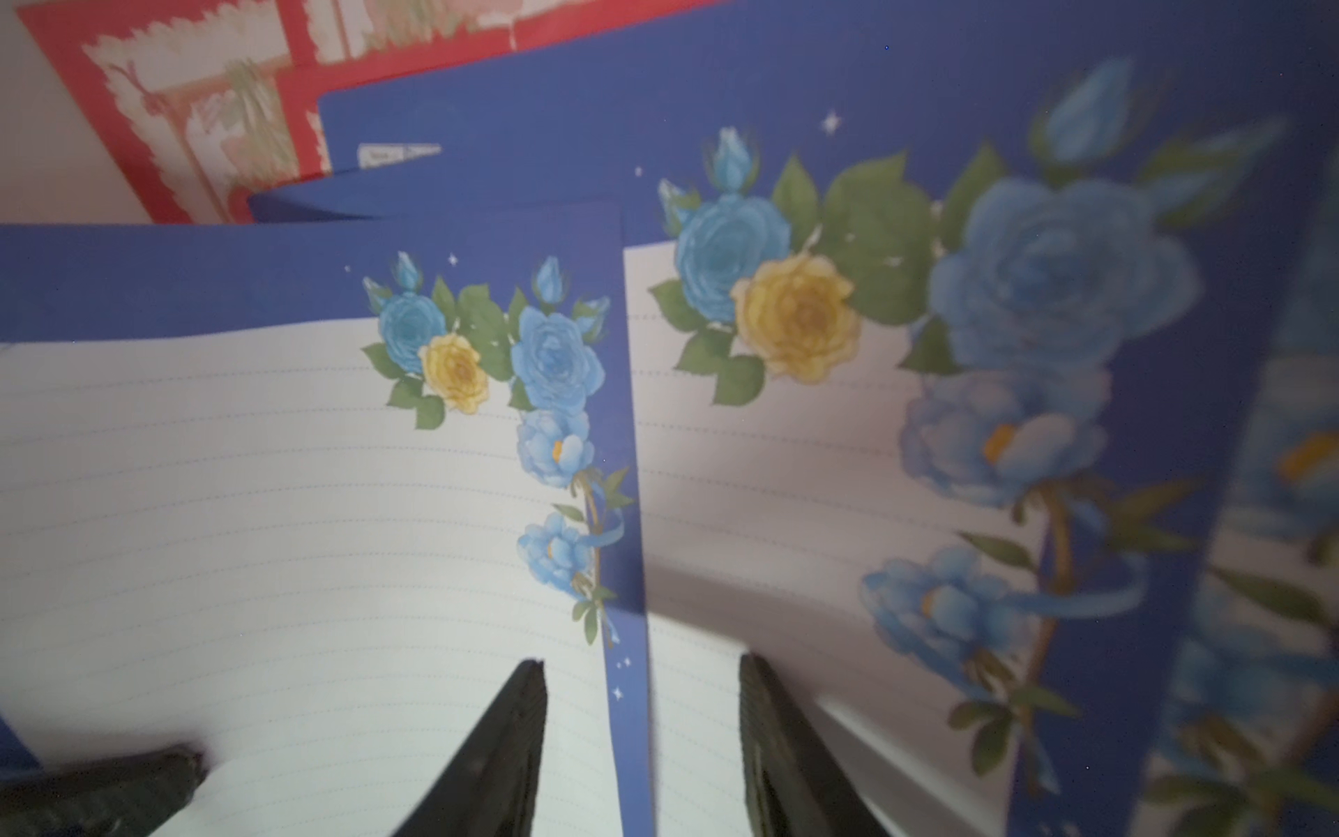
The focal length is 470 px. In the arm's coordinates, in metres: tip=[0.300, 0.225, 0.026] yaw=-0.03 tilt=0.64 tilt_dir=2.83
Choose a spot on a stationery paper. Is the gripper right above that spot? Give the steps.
Stationery paper: pixel (323, 492)
Going straight down, the gripper lands at: (690, 636)
Gap right in the picture ≈ -0.095 m
Gap up in the picture ≈ 0.021 m
Picture right, in the arm's axes = (cos(yaw), sin(yaw)) = (cos(-0.03), sin(-0.03)) = (1.000, -0.030)
Picture up, in the arm's axes = (-sin(yaw), cos(yaw)) = (0.030, 1.000)
Move = gap right · picture right + gap up · picture up = -0.095 · (1.000, -0.030) + 0.021 · (0.030, 1.000) = (-0.094, 0.024) m
Goal = tip + move = (0.300, 0.225) + (-0.094, 0.024) = (0.206, 0.249) m
Length of the move = √((-0.094)² + 0.024²) = 0.097 m
Lined up (within 0.02 m)? 0.097 ≥ 0.02, so no
